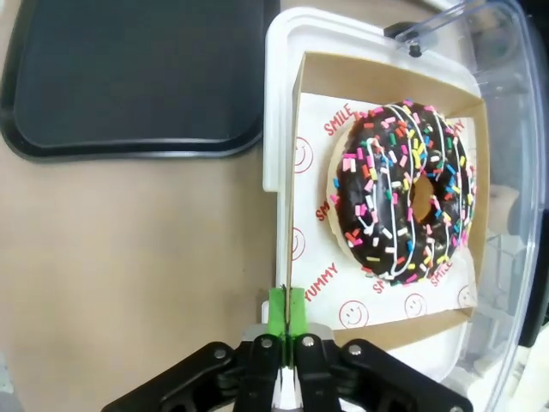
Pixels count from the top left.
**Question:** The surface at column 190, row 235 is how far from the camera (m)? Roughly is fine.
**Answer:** 0.24 m.

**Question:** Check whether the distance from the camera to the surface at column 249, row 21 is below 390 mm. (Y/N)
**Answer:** Y.

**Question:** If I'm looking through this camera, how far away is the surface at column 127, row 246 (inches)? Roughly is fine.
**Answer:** 9 in.

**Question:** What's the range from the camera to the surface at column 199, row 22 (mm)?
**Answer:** 231 mm.

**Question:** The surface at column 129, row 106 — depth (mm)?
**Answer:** 227 mm.

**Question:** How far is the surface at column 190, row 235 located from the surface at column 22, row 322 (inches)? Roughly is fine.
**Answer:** 8 in.

